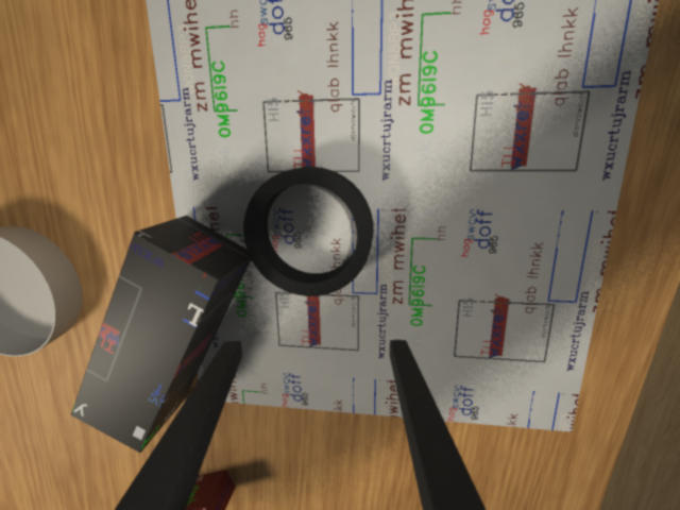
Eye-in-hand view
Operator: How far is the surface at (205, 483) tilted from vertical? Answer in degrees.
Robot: 0
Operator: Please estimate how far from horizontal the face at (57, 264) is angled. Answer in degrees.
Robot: 85
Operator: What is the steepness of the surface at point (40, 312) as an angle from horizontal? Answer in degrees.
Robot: 0
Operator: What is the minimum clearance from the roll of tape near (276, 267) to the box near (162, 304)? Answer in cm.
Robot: 0.6
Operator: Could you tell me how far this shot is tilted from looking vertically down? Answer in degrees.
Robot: 18
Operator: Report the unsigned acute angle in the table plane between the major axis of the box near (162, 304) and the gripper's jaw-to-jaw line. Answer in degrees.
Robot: 62
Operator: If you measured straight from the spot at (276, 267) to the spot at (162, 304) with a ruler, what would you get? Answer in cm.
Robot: 8.5
